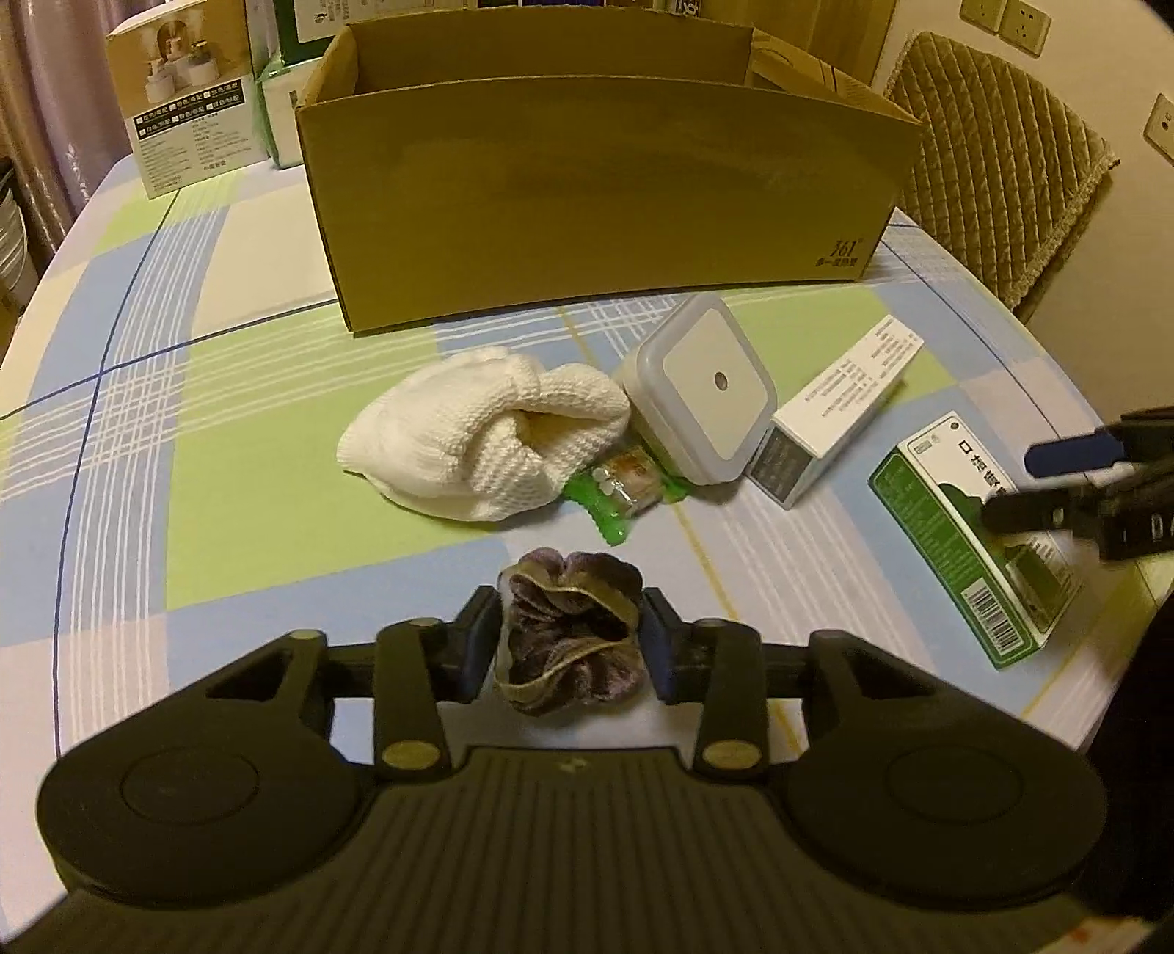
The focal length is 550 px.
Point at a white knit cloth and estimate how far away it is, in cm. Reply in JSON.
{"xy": [483, 435], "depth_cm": 17.8}
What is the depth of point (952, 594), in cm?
20.0
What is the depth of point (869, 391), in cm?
21.7
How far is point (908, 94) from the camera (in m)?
0.646
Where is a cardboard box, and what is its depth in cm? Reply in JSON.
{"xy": [499, 157], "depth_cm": 20.3}
